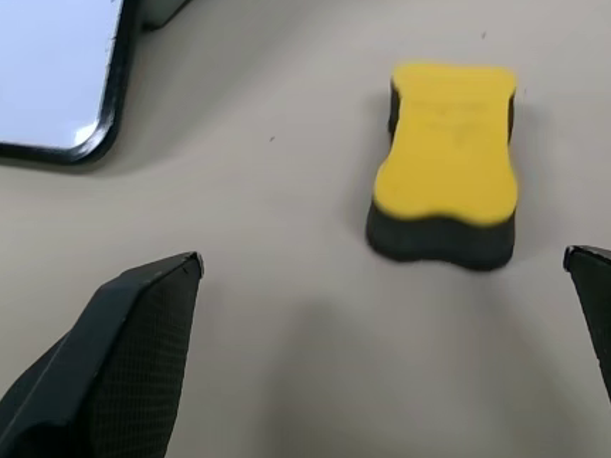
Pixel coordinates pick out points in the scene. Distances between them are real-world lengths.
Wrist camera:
A straight line from the point at x=458, y=104 to the point at x=452, y=430 would be 8.5 cm long.
In camera coordinates, the point at x=468, y=233 has a depth of 13.3 cm.
From the lens, the point at x=452, y=430 is about 11.1 cm away.
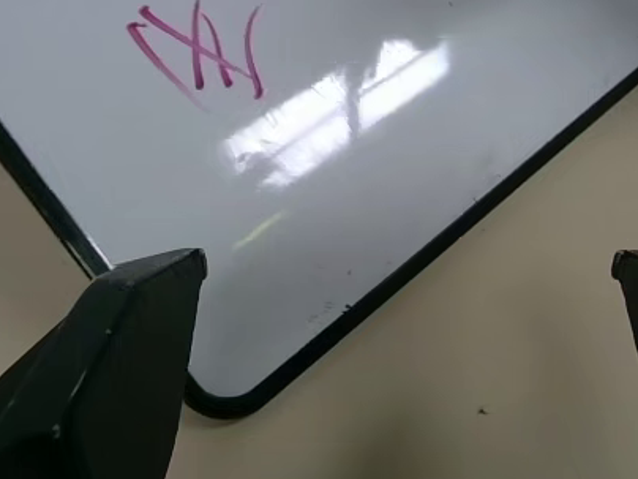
A straight line from the point at x=289, y=414 to the point at x=206, y=389 would be 2.1 cm long.
In camera coordinates, the point at x=275, y=383 has a depth of 15.3 cm.
From the lens, the point at x=206, y=389 is about 14.9 cm away.
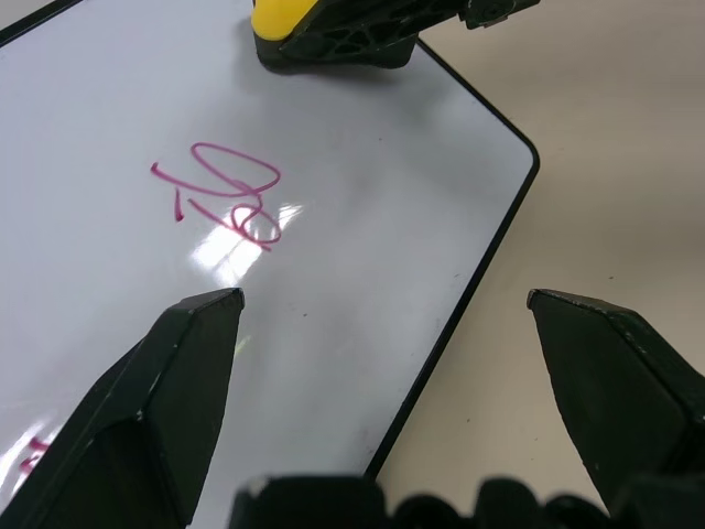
A straight line from the point at x=412, y=79 to the point at x=182, y=172 would be 12.3 cm long.
In camera coordinates, the point at x=51, y=409 has a depth of 13.1 cm.
From the lens, the point at x=382, y=438 is about 16.5 cm away.
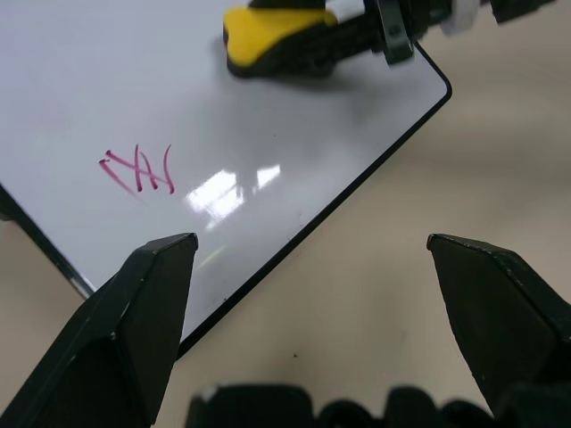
A straight line from the point at x=166, y=134 to the point at x=250, y=150 would be 4.5 cm long.
In camera coordinates, the point at x=250, y=150 has a depth of 19.6 cm.
From the lens, the point at x=120, y=209 is about 16.5 cm away.
